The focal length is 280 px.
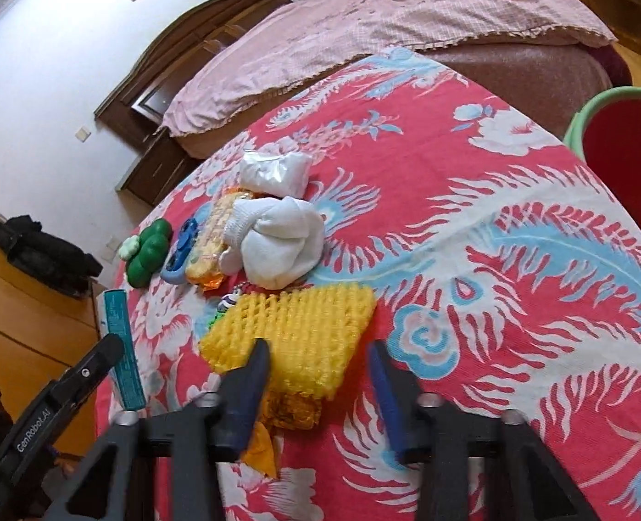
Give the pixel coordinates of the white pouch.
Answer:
(278, 172)

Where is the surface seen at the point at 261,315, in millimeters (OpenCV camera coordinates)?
(-30, 28, 141)

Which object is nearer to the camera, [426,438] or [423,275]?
[426,438]

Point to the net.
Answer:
(303, 326)

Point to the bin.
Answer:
(640, 179)

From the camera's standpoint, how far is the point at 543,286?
0.098 metres

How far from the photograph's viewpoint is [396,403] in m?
0.075

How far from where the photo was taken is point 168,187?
4.859 ft

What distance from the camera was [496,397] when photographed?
0.292 feet

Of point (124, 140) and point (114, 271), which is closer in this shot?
point (124, 140)

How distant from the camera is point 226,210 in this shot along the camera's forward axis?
9.22 inches

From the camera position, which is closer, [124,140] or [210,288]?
[210,288]

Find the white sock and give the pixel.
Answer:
[282, 243]

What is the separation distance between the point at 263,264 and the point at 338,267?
0.044 meters

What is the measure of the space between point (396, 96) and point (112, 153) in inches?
77.14

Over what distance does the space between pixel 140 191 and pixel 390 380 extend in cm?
172.3

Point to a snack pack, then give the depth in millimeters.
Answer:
(211, 239), 217 millimeters

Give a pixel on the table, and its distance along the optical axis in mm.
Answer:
(489, 243), 122 mm

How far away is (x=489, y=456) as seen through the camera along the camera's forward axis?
57mm

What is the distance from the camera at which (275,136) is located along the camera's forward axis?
305mm

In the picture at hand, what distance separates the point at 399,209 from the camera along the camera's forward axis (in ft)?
0.530

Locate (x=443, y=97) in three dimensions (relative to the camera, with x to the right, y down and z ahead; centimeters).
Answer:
(10.2, -13.8, 19.3)

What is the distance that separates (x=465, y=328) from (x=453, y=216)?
61 millimetres
